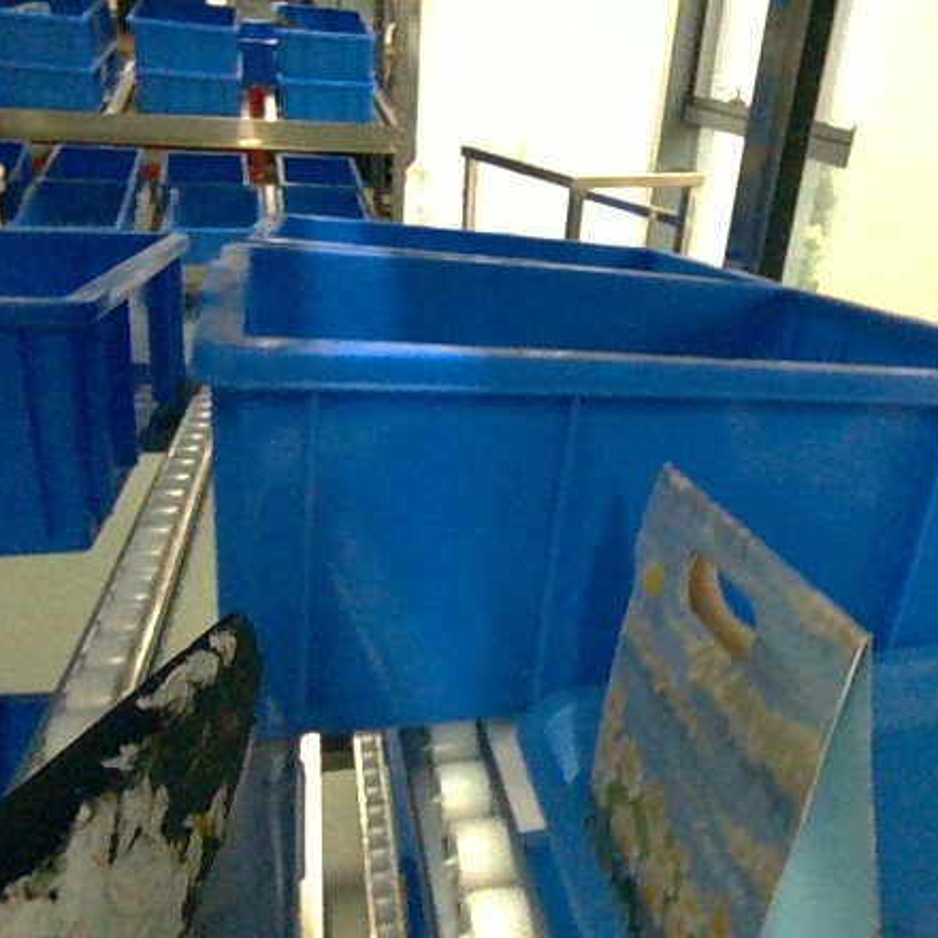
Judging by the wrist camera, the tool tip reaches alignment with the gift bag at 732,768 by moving down.
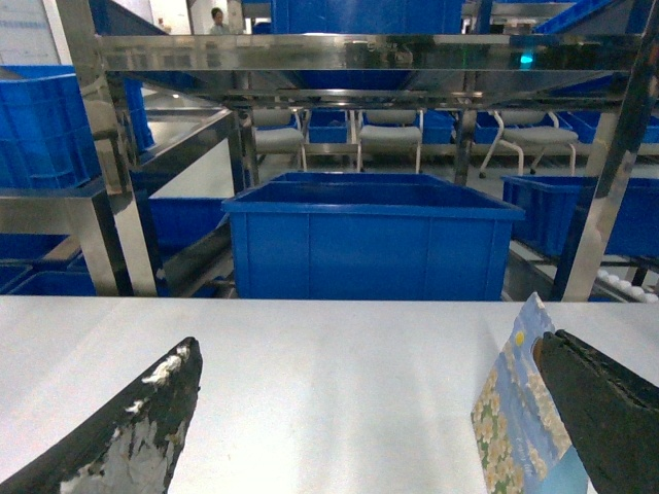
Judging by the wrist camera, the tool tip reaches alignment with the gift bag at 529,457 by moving down.
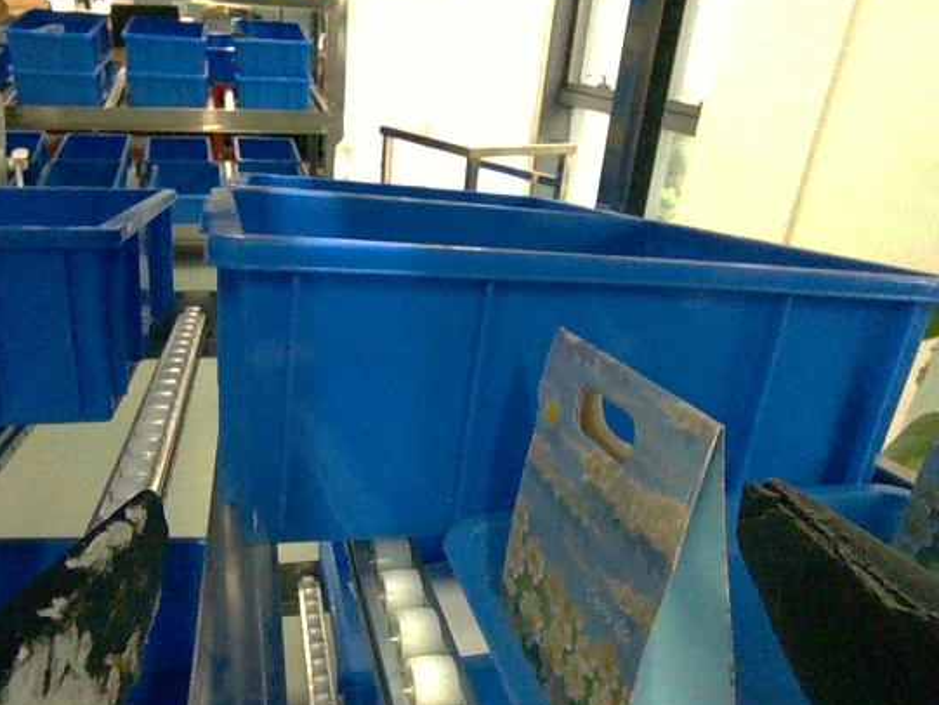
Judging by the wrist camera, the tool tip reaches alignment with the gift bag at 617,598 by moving down.
